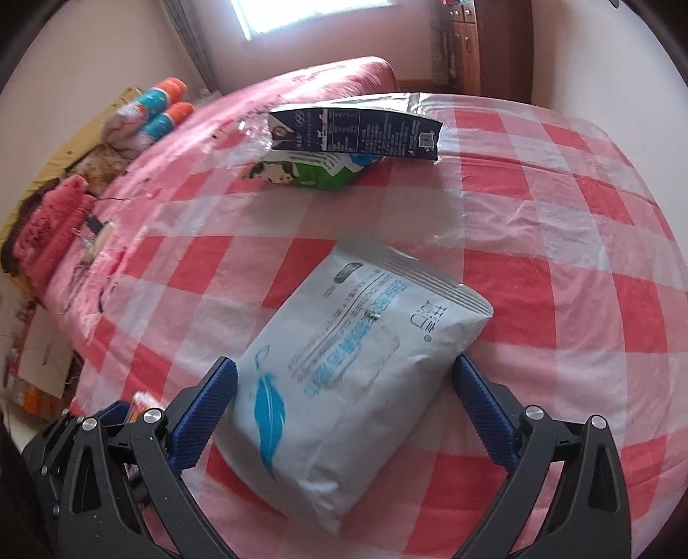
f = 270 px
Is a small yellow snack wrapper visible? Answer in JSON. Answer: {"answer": false}
Where in the image can you see the green-and-white snack packet? Answer in JSON. Answer: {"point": [301, 170]}
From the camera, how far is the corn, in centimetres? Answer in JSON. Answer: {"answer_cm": null}
Are the camera and the spot at [395, 71] separated by more than 80 cm? Answer in JSON. Answer: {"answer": true}
How far away from the viewer does the spot at [396, 206] sit, in centimetres? Answer in JSON. Answer: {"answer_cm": 17.8}
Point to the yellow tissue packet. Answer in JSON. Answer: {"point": null}
